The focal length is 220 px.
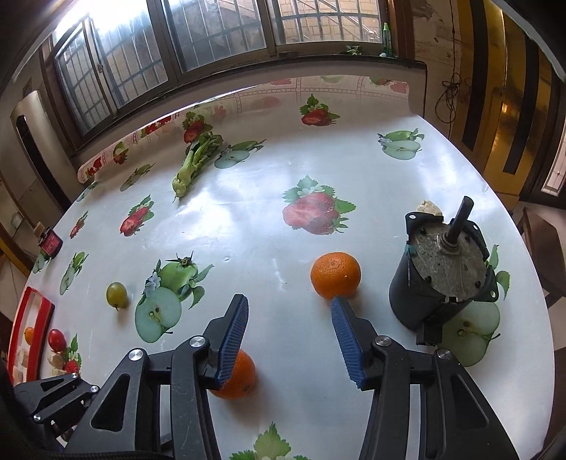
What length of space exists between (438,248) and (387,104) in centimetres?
40.2

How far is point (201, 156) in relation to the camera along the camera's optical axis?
1.031 ft

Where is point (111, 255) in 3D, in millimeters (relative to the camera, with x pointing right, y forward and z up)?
(-253, 234, -17)

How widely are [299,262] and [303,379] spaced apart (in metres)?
0.10

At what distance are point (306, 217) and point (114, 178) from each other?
557 millimetres

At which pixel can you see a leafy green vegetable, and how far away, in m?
[192, 164], 0.299 m

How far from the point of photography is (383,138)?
29.8 cm

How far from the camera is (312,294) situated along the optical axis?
16.3cm

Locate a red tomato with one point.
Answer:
[57, 338]

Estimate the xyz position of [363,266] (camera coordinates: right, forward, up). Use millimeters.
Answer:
(62, 171, -18)

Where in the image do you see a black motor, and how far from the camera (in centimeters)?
(442, 279), 9.3 centimeters

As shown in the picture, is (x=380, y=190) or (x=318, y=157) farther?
(x=318, y=157)

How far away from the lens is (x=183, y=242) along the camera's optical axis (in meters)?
0.22

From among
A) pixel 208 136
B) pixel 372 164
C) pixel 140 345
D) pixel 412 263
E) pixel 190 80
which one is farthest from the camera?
pixel 190 80

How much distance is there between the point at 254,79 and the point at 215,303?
45.23 inches

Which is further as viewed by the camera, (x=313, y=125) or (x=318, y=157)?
(x=313, y=125)

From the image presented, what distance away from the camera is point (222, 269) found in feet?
0.63

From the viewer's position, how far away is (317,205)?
22.4cm

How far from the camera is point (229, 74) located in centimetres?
86.1

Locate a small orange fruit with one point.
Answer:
(29, 334)

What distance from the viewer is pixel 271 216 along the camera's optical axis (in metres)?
0.22

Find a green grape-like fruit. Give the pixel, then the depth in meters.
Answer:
(117,294), 0.166 meters
